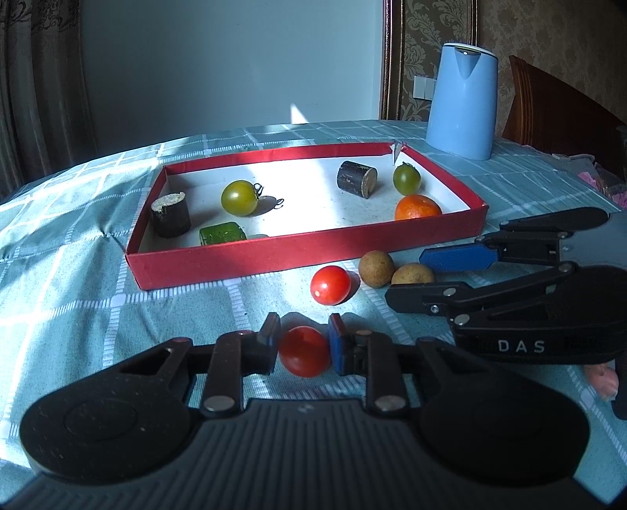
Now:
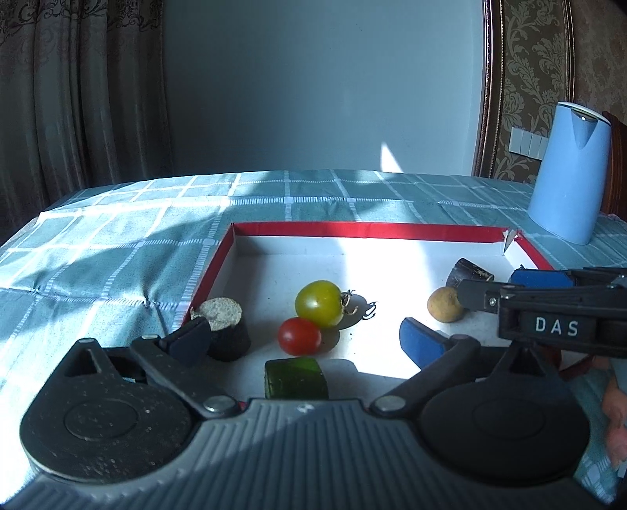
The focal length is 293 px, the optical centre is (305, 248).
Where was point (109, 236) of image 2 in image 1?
[61, 206]
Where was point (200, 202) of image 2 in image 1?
[133, 166]
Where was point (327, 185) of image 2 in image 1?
[239, 138]
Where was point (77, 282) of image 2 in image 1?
[41, 241]
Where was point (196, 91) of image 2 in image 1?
[114, 82]
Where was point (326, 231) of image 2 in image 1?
[238, 160]
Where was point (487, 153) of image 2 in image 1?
[392, 101]
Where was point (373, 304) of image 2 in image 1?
[281, 200]
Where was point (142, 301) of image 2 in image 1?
[100, 235]
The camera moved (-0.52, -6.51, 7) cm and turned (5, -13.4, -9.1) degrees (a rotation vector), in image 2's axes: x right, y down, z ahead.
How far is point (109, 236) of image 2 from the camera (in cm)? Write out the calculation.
Match in image 1: (61, 206)
Lens distortion: too large to triangulate
Depth by eye ≈ 32.2 cm
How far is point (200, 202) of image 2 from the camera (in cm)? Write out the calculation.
Match in image 1: (133, 166)
Lens distortion: too large to triangulate
Depth by eye ≈ 40.1 cm
